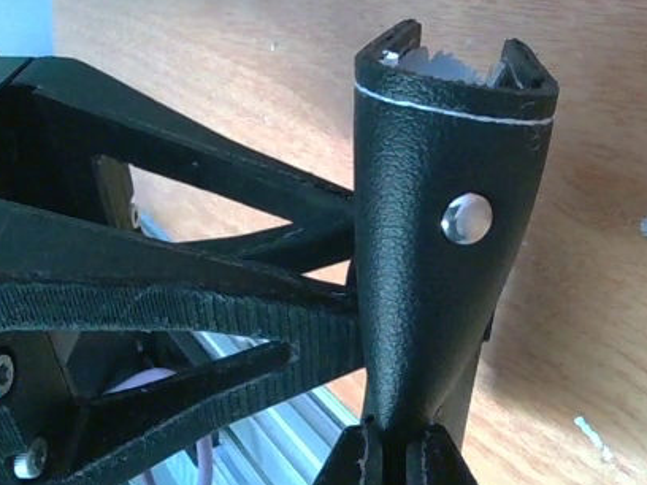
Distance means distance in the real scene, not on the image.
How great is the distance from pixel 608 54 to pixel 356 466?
10.3 cm

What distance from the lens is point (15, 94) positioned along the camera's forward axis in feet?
0.437

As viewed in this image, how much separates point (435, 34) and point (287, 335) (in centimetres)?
10.0

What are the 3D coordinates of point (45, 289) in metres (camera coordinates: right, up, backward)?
(-0.040, -0.007, -0.095)

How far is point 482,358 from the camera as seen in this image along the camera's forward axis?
6.88 inches

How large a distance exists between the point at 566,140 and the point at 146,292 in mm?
98

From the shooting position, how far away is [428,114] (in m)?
0.069

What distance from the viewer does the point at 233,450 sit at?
0.343 metres

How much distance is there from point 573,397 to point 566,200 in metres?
0.049

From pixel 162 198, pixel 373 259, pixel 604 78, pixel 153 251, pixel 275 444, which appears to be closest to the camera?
pixel 373 259

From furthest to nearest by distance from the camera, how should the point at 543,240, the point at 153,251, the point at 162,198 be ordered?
1. the point at 162,198
2. the point at 543,240
3. the point at 153,251

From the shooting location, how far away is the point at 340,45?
0.209 metres

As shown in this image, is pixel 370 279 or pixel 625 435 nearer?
pixel 370 279

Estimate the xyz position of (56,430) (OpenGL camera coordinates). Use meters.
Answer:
(-0.050, -0.035, -0.123)

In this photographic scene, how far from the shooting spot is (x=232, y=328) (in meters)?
0.110

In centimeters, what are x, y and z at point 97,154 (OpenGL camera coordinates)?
(-4.8, 1.9, -13.8)

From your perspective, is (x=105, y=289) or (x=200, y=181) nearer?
(x=105, y=289)

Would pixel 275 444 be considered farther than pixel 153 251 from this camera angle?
Yes

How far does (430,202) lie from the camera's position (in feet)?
0.236

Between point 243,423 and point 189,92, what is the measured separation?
171mm

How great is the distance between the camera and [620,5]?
12.4 cm

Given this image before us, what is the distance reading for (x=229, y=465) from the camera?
34.5 cm

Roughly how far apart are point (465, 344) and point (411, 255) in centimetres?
1.5
